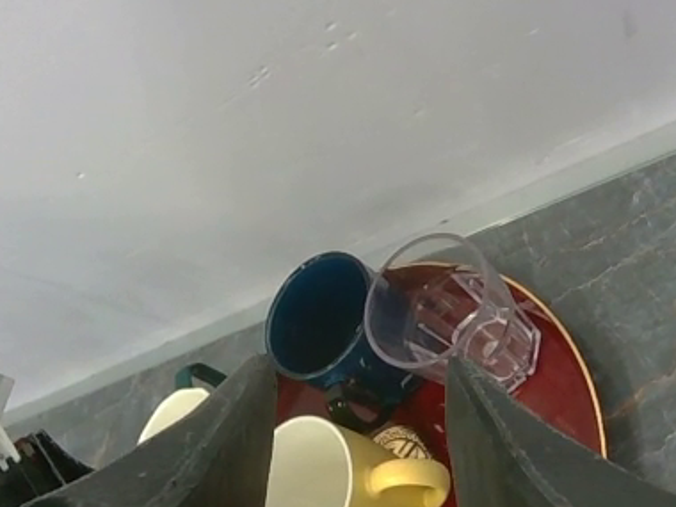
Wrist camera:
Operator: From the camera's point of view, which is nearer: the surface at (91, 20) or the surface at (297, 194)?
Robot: surface at (91, 20)
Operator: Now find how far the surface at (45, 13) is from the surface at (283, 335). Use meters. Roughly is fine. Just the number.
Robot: 0.25
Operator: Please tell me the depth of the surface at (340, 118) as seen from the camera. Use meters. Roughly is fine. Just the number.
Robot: 0.47
